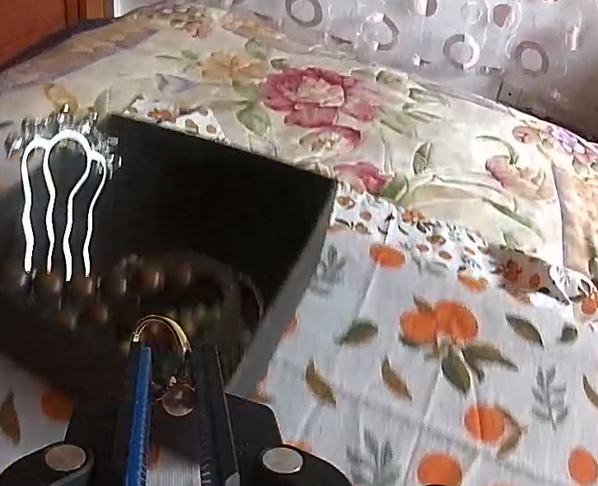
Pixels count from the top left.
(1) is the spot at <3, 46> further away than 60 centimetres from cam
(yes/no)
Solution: Yes
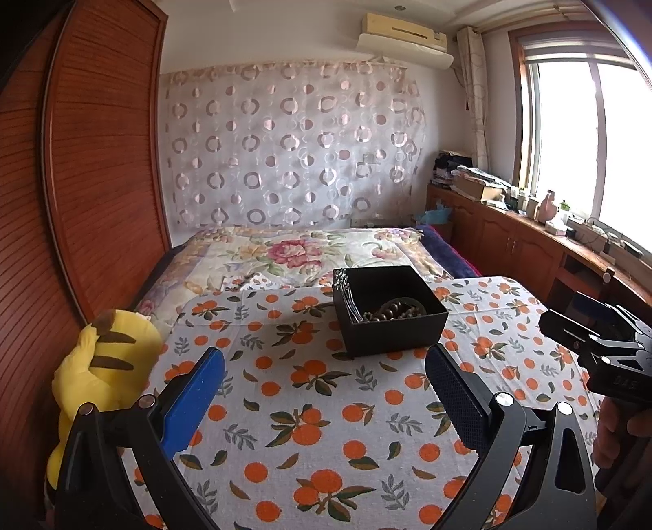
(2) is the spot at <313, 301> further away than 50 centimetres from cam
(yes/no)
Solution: No
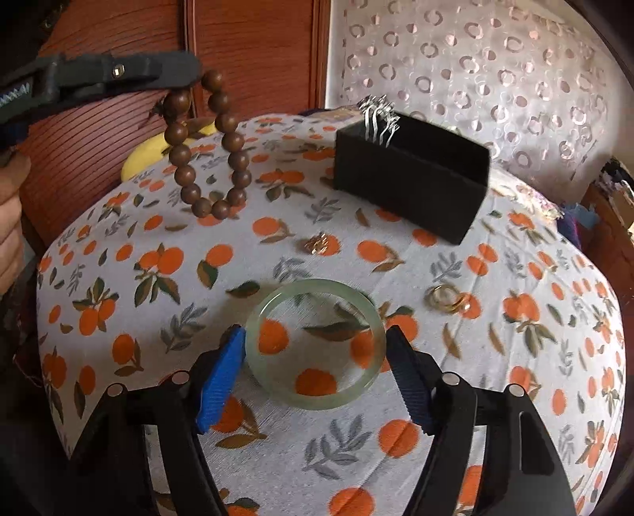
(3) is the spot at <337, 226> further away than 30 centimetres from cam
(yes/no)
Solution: No
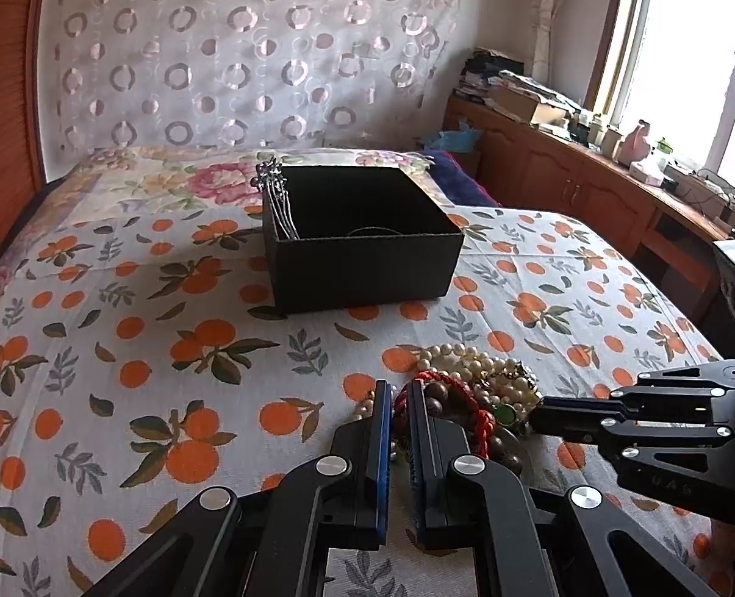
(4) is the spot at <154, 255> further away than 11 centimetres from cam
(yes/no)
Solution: Yes
